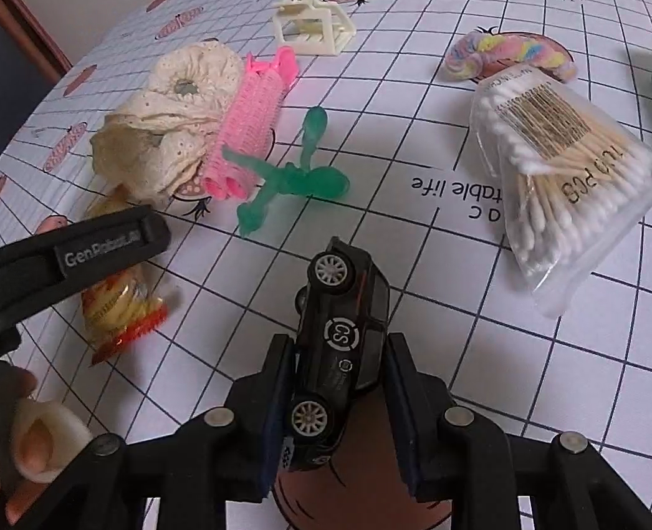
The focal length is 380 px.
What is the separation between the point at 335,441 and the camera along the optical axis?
3.96 inches

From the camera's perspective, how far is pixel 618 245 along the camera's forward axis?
11.7cm

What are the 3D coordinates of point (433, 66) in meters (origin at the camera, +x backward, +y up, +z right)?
(-0.194, 0.114, 0.062)

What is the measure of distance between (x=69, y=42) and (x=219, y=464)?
1531mm

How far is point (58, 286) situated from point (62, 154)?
34.0cm

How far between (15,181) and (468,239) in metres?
0.511

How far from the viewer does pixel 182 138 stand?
0.655 feet

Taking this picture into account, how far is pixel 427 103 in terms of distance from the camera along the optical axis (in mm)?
182

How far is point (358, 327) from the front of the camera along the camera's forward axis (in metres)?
0.108

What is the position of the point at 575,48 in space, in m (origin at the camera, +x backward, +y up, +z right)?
(-0.168, 0.129, 0.151)

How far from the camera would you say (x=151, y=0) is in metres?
0.598

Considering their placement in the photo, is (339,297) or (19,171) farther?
(19,171)

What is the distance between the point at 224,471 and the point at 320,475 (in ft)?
0.206

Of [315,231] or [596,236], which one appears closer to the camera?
[596,236]

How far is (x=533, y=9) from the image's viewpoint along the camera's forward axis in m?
0.196

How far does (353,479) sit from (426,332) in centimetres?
5.7

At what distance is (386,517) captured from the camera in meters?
0.105

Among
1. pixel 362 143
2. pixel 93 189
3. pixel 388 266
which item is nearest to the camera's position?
pixel 388 266

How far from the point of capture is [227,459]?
0.071m

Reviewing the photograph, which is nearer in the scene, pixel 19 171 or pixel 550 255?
pixel 550 255

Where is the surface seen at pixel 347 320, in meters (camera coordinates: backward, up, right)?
(-0.108, -0.016, 0.006)

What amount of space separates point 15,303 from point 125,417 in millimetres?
107

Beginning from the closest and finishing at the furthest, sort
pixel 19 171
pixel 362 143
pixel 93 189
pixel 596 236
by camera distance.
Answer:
pixel 596 236 → pixel 362 143 → pixel 93 189 → pixel 19 171
